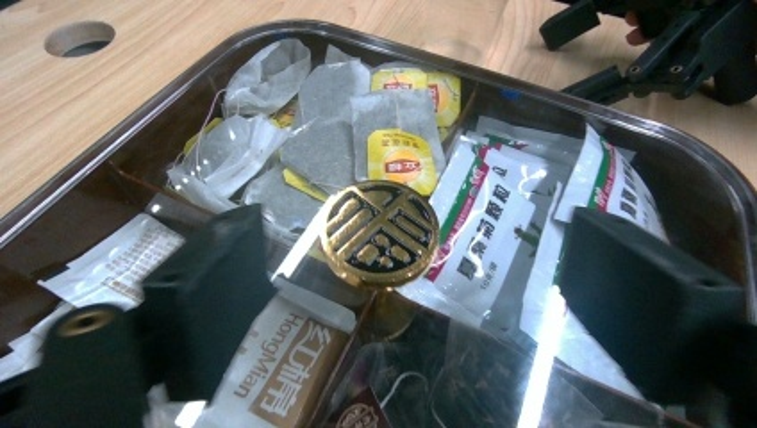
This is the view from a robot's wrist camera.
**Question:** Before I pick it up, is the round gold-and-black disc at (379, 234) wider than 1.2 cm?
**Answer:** yes

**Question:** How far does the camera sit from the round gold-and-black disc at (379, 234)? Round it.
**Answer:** approximately 0.10 m

